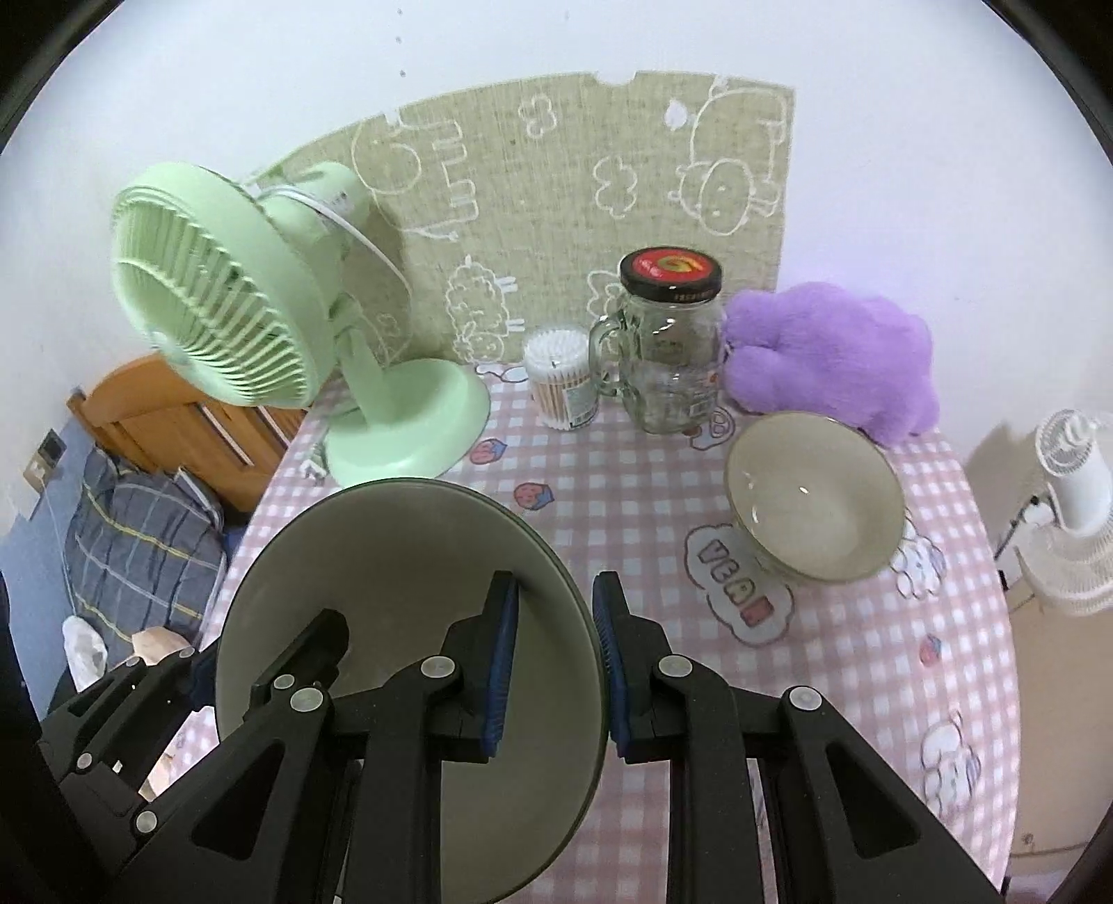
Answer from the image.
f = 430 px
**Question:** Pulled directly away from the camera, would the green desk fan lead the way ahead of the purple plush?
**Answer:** no

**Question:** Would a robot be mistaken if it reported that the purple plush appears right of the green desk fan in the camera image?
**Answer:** no

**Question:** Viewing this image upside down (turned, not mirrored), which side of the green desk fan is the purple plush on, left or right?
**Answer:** left

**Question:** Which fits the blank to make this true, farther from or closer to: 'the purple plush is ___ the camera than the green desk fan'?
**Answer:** farther from

